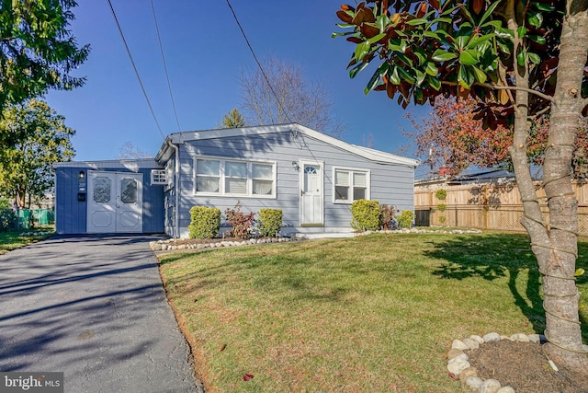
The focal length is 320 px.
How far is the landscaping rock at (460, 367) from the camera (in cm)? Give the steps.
Endpoints: (448, 370), (470, 364)
Physical size: about 15.1 cm
Apparent size = sqrt((470 - 448)^2 + (370 - 364)^2) = 23 px
Depth = focal length * physical size / apparent size = 320 * 15.1 / 23 = 210.1 cm
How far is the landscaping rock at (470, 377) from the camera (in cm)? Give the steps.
Endpoints: (465, 368), (477, 388)
Physical size: about 14.8 cm
Apparent size = sqrt((477 - 465)^2 + (388 - 368)^2) = 23 px
Depth = focal length * physical size / apparent size = 320 * 14.8 / 23 = 205.9 cm
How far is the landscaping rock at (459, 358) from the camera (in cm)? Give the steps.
Endpoints: (448, 360), (468, 358)
Physical size: about 13.4 cm
Apparent size = sqrt((468 - 448)^2 + (360 - 358)^2) = 20 px
Depth = focal length * physical size / apparent size = 320 * 13.4 / 20 = 214.4 cm
